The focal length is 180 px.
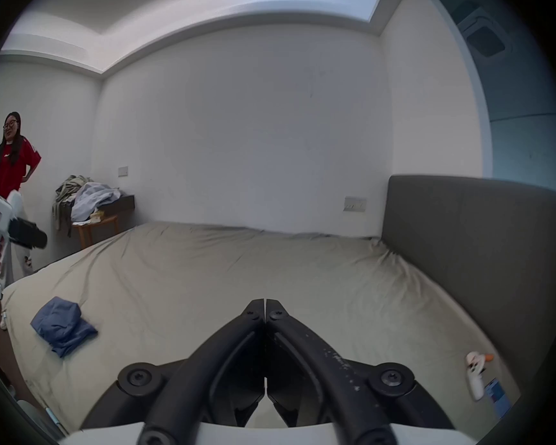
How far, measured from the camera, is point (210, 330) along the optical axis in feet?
1.367

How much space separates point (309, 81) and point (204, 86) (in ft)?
2.784

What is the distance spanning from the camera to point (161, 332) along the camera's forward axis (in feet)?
1.202

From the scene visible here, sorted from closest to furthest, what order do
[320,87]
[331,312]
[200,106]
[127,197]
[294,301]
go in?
[331,312] < [294,301] < [320,87] < [200,106] < [127,197]

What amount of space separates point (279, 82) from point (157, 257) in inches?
55.92

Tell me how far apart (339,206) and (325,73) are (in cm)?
104.7

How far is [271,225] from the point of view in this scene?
136.2 centimetres

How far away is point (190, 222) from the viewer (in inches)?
55.59

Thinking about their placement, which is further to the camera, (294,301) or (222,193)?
(222,193)

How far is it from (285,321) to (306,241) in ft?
3.692

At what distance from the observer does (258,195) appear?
1.320 meters

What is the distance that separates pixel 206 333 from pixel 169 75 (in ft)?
6.547

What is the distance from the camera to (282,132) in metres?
1.205

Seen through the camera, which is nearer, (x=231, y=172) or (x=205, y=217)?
(x=231, y=172)

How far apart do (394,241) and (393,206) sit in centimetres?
23.8

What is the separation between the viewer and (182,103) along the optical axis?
1191 millimetres

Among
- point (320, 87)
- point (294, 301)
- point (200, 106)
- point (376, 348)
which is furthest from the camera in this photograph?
point (200, 106)

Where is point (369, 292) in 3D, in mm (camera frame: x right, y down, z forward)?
(365, 275, 631)

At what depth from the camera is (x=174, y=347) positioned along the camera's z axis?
334 millimetres

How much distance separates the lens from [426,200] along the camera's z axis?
0.741 metres

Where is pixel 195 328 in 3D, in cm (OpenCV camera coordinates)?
(-22.4, 29.3, 41.4)

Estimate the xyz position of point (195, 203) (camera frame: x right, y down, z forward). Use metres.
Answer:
(-0.664, -0.153, 1.375)

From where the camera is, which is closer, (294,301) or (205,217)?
(294,301)
